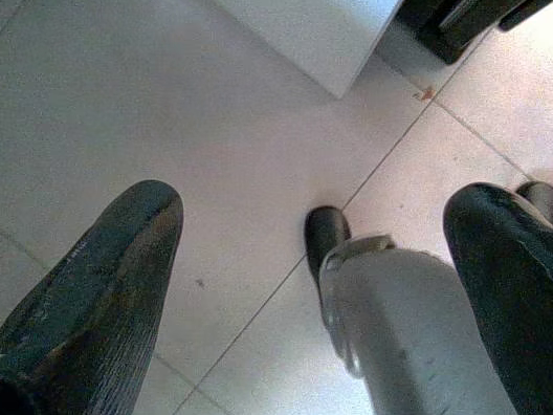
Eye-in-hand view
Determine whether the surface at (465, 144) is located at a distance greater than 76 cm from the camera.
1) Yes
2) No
2) No
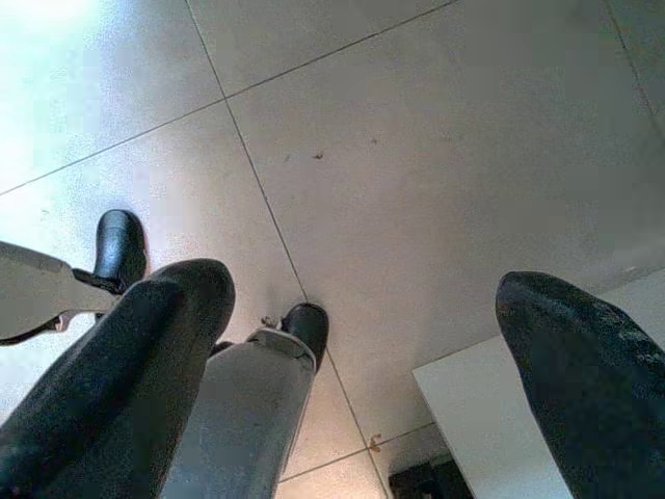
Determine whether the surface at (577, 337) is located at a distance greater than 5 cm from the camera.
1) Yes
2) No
1) Yes
